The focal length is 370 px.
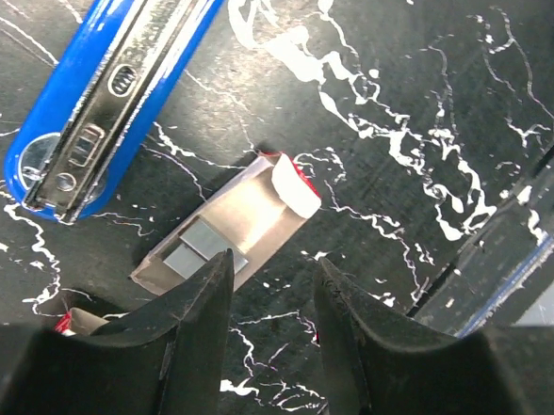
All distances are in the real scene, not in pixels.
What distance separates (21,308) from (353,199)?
16.5 centimetres

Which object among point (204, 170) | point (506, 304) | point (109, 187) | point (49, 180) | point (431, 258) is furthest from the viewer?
point (506, 304)

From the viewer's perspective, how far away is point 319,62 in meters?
0.165

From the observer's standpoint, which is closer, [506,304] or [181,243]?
[181,243]

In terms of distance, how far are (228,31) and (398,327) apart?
0.411 feet

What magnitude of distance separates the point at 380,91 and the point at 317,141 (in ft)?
0.131

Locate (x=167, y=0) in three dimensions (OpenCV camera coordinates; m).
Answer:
(-0.033, -0.062, 0.110)

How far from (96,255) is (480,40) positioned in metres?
0.217

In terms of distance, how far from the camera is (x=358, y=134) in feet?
0.614

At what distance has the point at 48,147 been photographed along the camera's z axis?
128 mm

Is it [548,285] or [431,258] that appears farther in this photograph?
[548,285]

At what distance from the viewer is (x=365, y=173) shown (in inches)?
7.79

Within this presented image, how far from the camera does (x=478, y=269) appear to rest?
10.88 inches

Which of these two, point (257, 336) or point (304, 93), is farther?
point (257, 336)

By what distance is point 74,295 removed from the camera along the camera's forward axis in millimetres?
161

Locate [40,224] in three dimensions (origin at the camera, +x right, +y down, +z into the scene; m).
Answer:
(-0.094, 0.007, 0.145)

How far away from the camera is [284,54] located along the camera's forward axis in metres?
0.157

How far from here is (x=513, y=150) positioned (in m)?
0.238

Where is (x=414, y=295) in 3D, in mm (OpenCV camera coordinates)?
(95, 61, 255)

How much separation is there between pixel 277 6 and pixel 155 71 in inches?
2.49

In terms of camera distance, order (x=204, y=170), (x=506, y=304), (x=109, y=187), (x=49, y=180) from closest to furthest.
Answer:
1. (x=49, y=180)
2. (x=109, y=187)
3. (x=204, y=170)
4. (x=506, y=304)

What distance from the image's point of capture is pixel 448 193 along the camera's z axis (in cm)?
23.0

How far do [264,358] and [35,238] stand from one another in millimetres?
141
